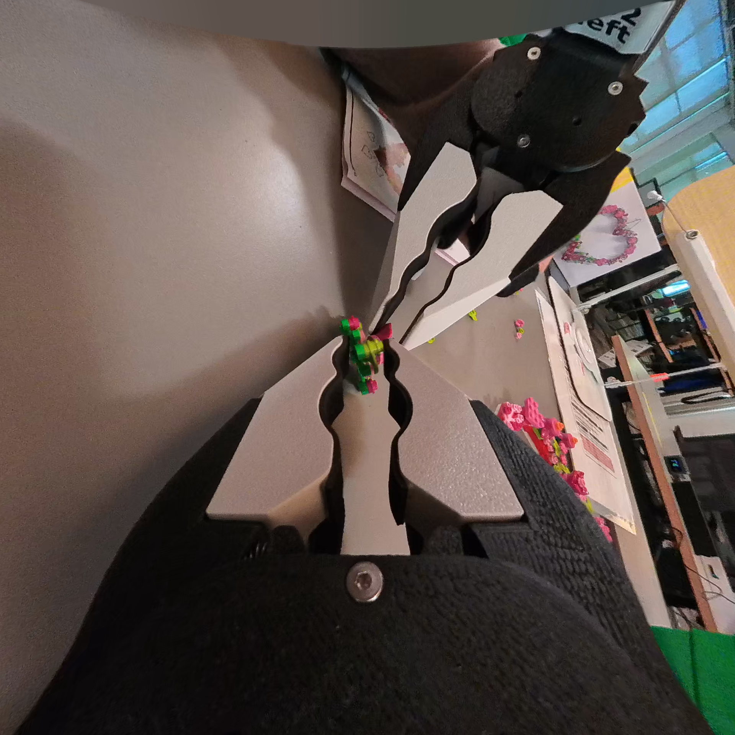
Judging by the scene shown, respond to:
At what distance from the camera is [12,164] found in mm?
100

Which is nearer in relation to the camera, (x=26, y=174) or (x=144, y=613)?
(x=144, y=613)

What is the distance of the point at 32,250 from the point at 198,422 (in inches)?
2.88

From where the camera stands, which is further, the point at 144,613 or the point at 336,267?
the point at 336,267

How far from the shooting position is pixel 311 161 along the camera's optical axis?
0.657 feet

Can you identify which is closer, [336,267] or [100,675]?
[100,675]

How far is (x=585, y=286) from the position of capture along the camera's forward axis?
401.7cm

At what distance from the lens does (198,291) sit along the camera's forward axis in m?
0.127

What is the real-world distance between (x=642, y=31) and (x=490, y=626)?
0.671 ft

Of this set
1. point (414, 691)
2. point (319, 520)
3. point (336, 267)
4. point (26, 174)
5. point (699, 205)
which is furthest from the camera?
point (699, 205)

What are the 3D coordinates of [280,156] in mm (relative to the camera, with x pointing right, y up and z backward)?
(-52, 125, -182)

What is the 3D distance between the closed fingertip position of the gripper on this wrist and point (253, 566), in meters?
0.113

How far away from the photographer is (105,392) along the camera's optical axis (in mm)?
98

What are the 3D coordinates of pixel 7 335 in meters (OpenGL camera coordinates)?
(-0.102, 0.009, -0.088)

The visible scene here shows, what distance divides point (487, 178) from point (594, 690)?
19.4 centimetres

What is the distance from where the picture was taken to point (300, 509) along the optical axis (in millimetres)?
67

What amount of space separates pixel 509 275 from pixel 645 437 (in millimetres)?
1620

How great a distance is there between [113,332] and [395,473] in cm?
10.4

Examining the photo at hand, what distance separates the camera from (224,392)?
0.123 m

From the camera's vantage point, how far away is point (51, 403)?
0.090 m

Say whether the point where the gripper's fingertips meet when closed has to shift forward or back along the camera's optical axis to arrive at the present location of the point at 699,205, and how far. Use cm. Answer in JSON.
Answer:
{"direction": "forward", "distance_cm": 25.4}

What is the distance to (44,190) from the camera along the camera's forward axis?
103 millimetres

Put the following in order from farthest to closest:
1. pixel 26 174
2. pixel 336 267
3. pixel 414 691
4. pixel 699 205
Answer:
pixel 699 205, pixel 336 267, pixel 26 174, pixel 414 691

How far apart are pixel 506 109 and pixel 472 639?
19.6 cm

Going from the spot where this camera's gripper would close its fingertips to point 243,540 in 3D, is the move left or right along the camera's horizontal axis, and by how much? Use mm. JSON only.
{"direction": "left", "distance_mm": 24}

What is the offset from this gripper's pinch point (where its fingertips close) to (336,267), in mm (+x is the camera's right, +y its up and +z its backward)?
(-19, 47, -34)

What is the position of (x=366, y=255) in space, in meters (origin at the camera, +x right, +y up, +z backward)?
(-0.001, 0.076, -0.210)
